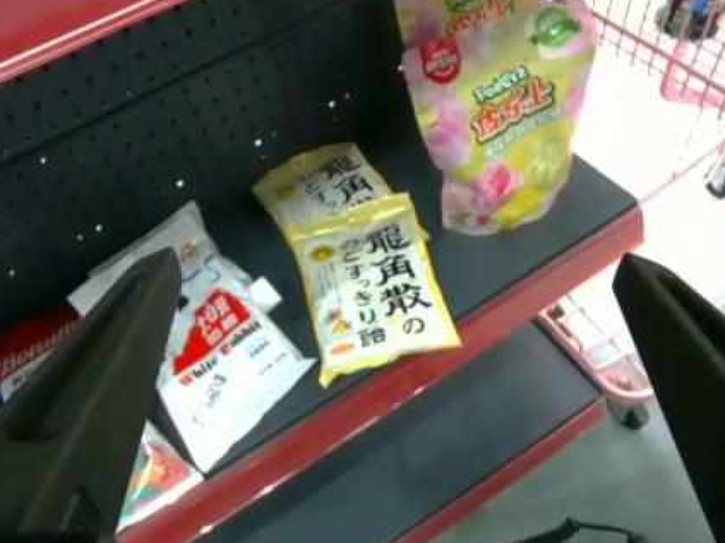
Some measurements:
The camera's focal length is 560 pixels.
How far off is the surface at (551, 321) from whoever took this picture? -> The camera is 95.5 cm from the surface at (551, 321).
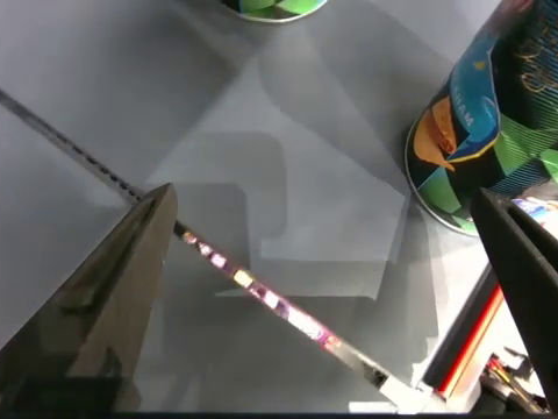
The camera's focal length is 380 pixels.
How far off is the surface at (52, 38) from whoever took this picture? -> The camera is 19.3 cm from the surface at (52, 38).
